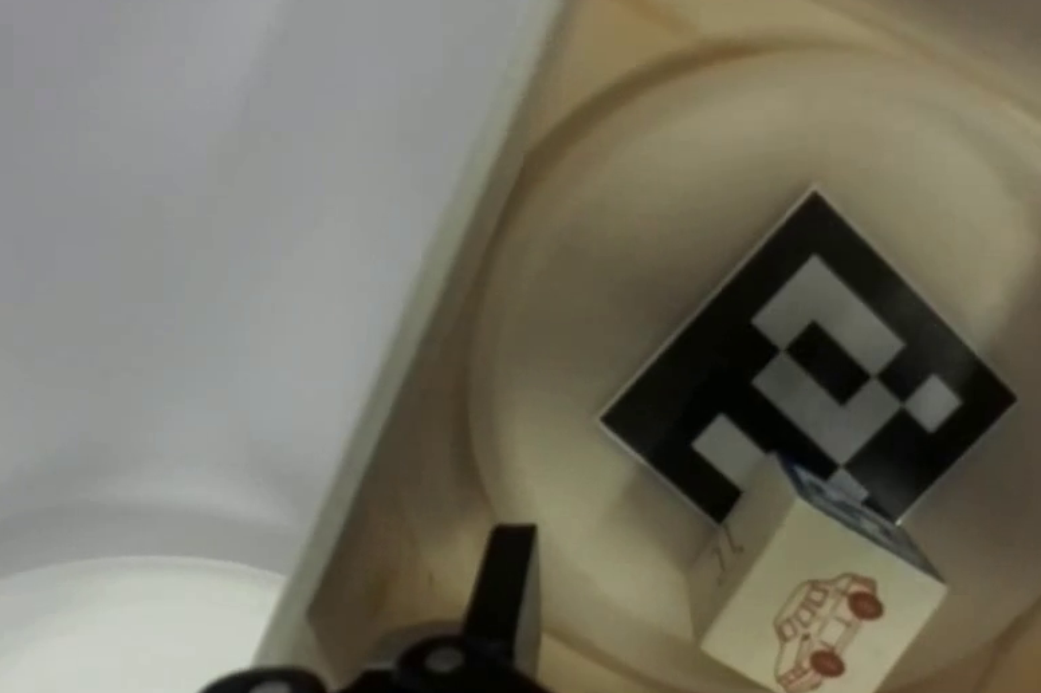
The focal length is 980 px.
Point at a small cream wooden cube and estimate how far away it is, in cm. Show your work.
Position in the image: (814, 621)
Opposite edges: (716, 538), (904, 652)
Apparent span = √((904 − 716)² + (652 − 538)²) = 220 px
Real span ≈ 3.6 cm
Distance = focal length × real span / apparent span = 980 × 3.6 / 220 = 16.0 cm
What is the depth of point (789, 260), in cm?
16.8
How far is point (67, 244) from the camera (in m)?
0.164
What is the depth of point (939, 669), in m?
0.194
